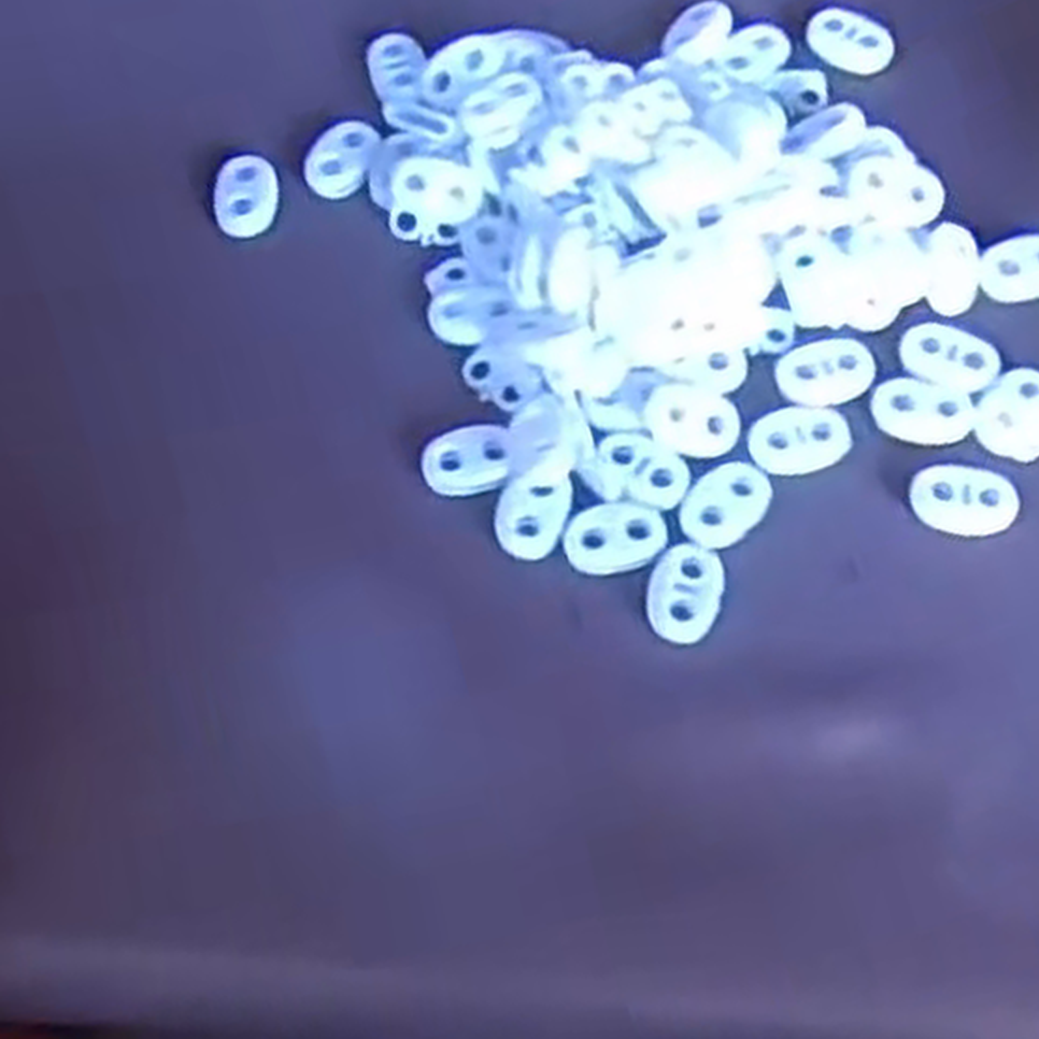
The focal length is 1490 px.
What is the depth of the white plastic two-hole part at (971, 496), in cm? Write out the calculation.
Edges: (908, 489), (1019, 512)
Physical span ≈ 2.5 cm
Span in pixels = √((1019 − 908)² + (512 − 489)²) = 113 px
Distance from the camera = focal length × physical span ÷ span in pixels = 1490 × 2.5 ÷ 113 = 33.0 cm
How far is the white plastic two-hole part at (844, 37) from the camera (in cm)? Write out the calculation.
Edges: (805, 26), (895, 56)
Physical span ≈ 2.5 cm
Span in pixels = √((895 − 805)² + (56 − 26)²) = 95 px
Distance from the camera = focal length × physical span ÷ span in pixels = 1490 × 2.5 ÷ 95 = 39.2 cm
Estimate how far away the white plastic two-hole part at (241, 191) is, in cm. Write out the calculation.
Edges: (244, 153), (244, 239)
Physical span ≈ 2.2 cm
Span in pixels = 239 − 153 = 86 px
Distance from the camera = focal length × physical span ÷ span in pixels = 1490 × 2.2 ÷ 86 = 38.1 cm
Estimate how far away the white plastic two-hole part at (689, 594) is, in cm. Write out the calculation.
Edges: (684, 543), (684, 645)
Physical span ≈ 2.2 cm
Span in pixels = 645 − 543 = 102 px
Distance from the camera = focal length × physical span ÷ span in pixels = 1490 × 2.2 ÷ 102 = 32.1 cm
